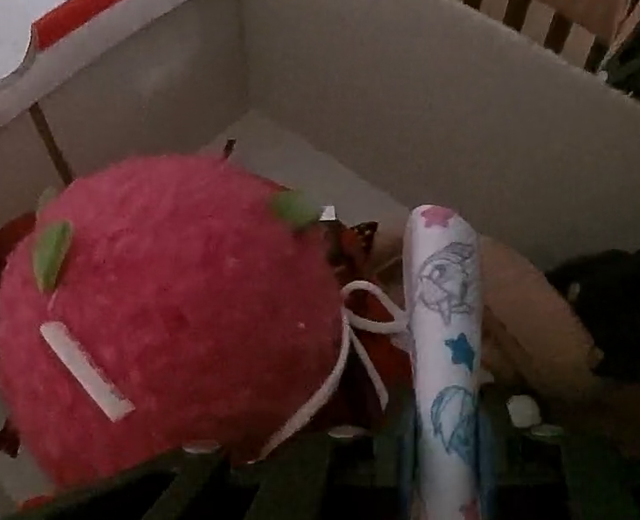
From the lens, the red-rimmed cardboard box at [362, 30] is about 22.2 cm away.
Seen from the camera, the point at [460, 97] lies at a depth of 20.9 cm.
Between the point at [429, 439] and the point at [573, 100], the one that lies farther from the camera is the point at [573, 100].
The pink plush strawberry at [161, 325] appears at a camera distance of 13.0 cm.
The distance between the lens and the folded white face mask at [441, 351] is 12.3 cm.
